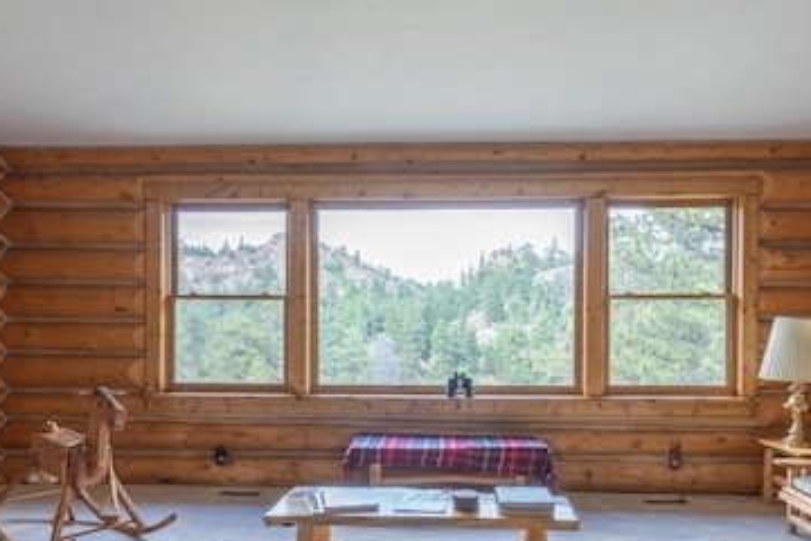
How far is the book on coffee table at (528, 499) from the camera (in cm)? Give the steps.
Opposite edges: (495, 499), (554, 499)
True span ≈ 24.3 cm
Span in pixels = 554 - 495 = 59 px
Focal length ≈ 640 px
Distance = focal length × true span / span in pixels = 640 × 24.3 / 59 = 263.6 cm
